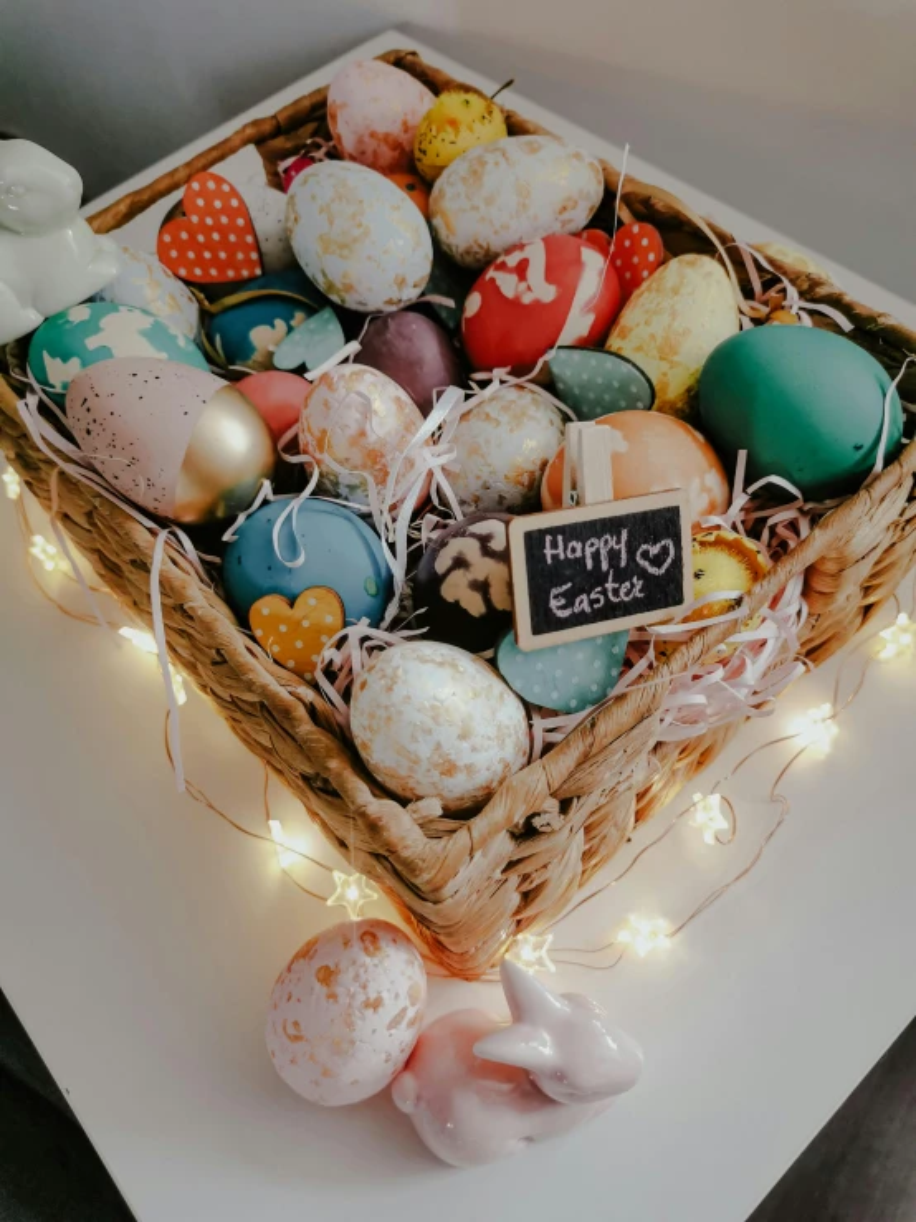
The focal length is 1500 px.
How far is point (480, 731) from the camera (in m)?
0.402
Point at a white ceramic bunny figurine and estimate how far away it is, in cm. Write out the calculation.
Location: (515, 1072)
Opposite edges: (405, 1112), (627, 1035)
Apparent size = √((627 − 405)² + (1112 − 1035)²) = 235 px
Real size ≈ 6.7 cm
Distance = focal length × real size / apparent size = 1500 × 6.7 / 235 = 42.8 cm
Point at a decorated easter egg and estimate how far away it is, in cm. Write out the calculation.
Location: (171, 437)
Opposite edges: (70, 386), (260, 482)
Apparent size = √((260 − 70)² + (482 − 386)²) = 213 px
Real size ≈ 6.4 cm
Distance = focal length × real size / apparent size = 1500 × 6.4 / 213 = 45.1 cm
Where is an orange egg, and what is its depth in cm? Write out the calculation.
Location: (653, 463)
Opposite edges: (554, 457), (723, 468)
Apparent size = √((723 − 554)² + (468 − 457)²) = 169 px
Real size ≈ 5.1 cm
Distance = focal length × real size / apparent size = 1500 × 5.1 / 169 = 45.3 cm
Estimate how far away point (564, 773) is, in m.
0.395
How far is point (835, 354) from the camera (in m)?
0.462
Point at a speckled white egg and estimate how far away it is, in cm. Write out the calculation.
Location: (346, 1012)
Opposite edges: (306, 1098), (389, 923)
Apparent size = √((389 − 306)² + (1098 − 923)²) = 194 px
Real size ≈ 5.6 cm
Distance = focal length × real size / apparent size = 1500 × 5.6 / 194 = 43.3 cm
